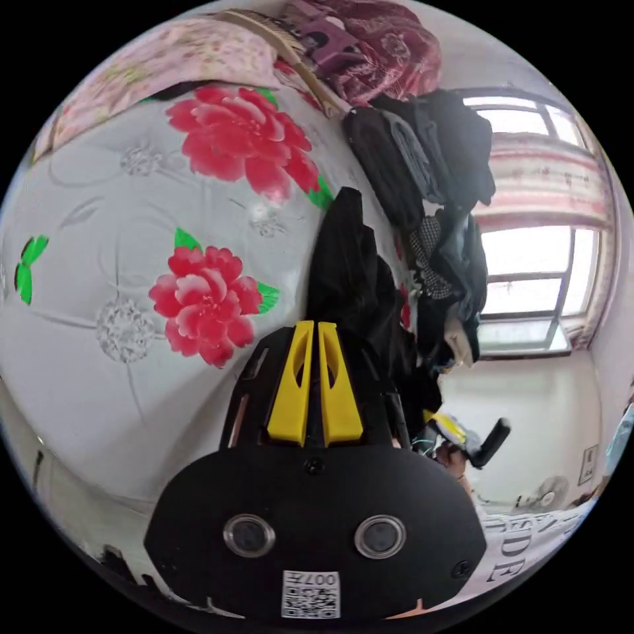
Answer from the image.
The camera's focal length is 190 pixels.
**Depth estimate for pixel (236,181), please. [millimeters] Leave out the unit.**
126

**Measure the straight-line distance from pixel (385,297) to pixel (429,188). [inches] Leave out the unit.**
18.1

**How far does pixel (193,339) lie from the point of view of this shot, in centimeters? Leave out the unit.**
10.1

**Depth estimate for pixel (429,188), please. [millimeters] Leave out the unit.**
420

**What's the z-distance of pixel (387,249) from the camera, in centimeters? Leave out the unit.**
44.0

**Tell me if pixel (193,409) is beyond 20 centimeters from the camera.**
No

